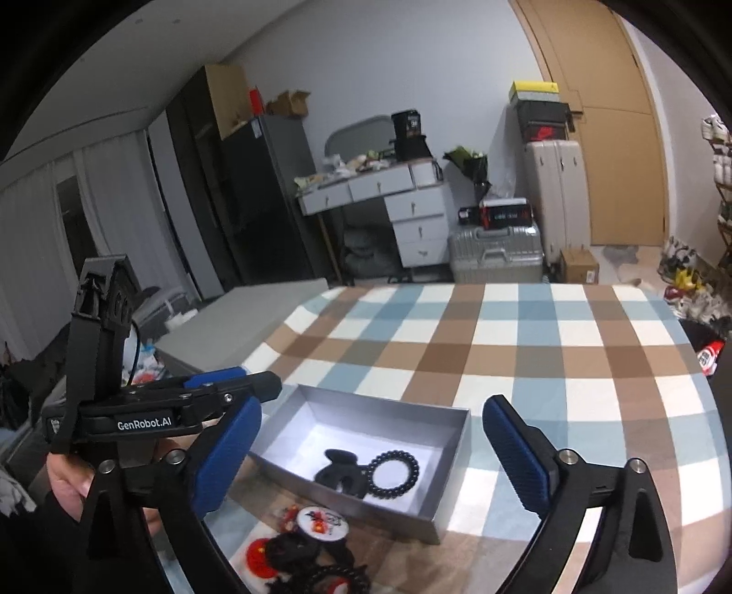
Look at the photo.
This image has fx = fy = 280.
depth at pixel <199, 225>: 7.7 feet
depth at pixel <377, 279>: 6.3 feet
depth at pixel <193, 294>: 9.3 feet
